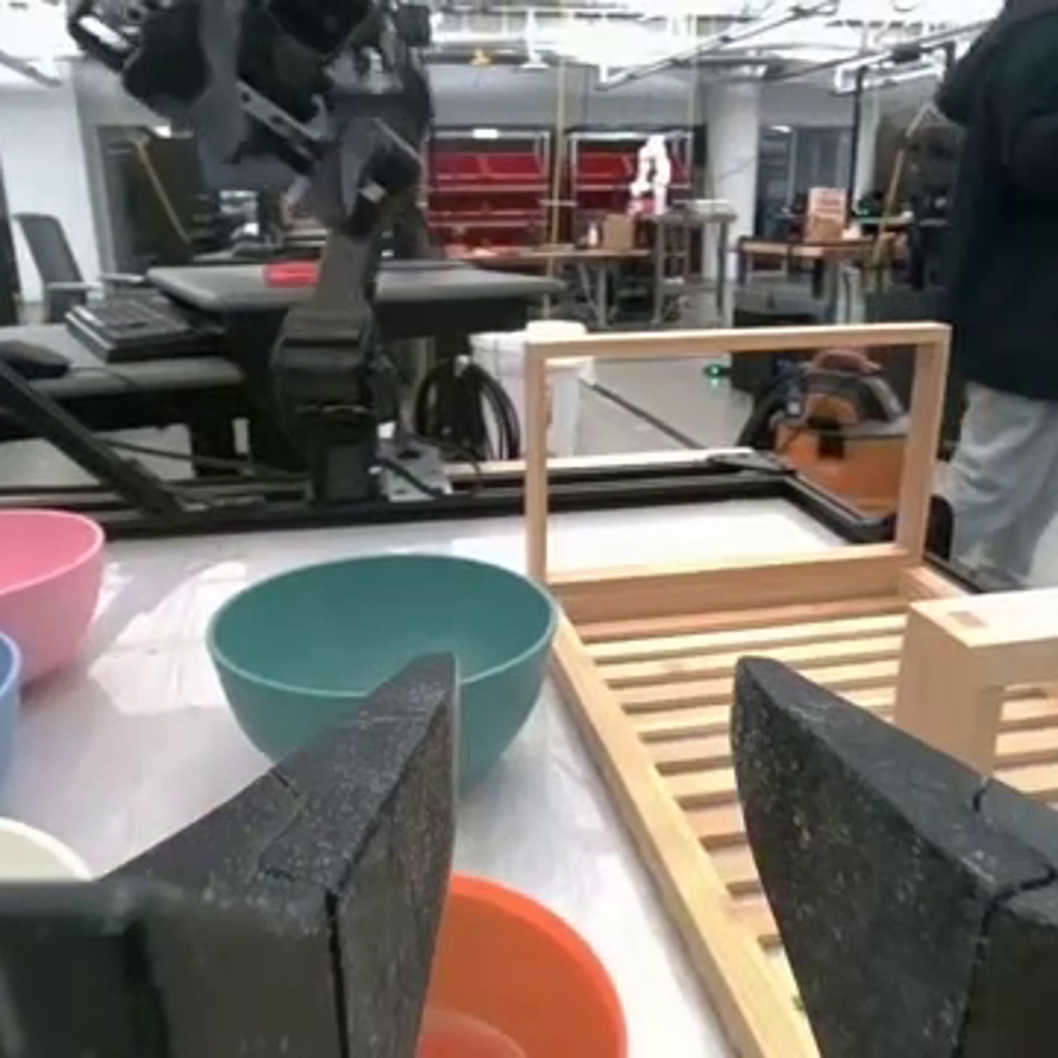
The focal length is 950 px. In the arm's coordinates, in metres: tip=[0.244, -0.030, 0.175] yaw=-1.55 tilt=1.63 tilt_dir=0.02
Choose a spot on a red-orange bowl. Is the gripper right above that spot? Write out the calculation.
Red-orange bowl: at (521, 994)
Where the gripper would land: below the picture
Offset right in the picture: about -0.012 m
Offset up in the picture: about 0.117 m
Picture right, in the arm's axes = (cos(yaw), sin(yaw)) = (cos(-1.55), sin(-1.55)) = (0.021, -1.000)
Picture up, in the arm's axes = (-sin(yaw), cos(yaw)) = (1.000, 0.021)
Move = offset right * picture right + offset up * picture up = -0.012 * (0.021, -1.000) + 0.117 * (1.000, 0.021) = (0.117, 0.014) m
Target = tip + move = (0.244, -0.030) + (0.117, 0.014) = (0.361, -0.016) m
Length of the move = sqrt(0.117^2 + 0.014^2) = 0.118 m
Lined up (within 0.02 m)? 0.118 >= 0.02, so no
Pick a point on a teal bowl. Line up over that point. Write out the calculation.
Teal bowl: at (327, 627)
Where the gripper would land: below the picture
Offset right in the picture: about -0.105 m
Offset up in the picture: about 0.336 m
Picture right, in the arm's axes = (cos(yaw), sin(yaw)) = (cos(-1.55), sin(-1.55)) = (0.021, -1.000)
Picture up, in the arm's axes = (-sin(yaw), cos(yaw)) = (1.000, 0.021)
Move = offset right * picture right + offset up * picture up = -0.105 * (0.021, -1.000) + 0.336 * (1.000, 0.021) = (0.334, 0.112) m
Target = tip + move = (0.244, -0.030) + (0.334, 0.112) = (0.578, 0.082) m
Length of the move = sqrt(0.334^2 + 0.112^2) = 0.352 m
Lined up before the move (within 0.02 m)? 0.352 >= 0.02, so no
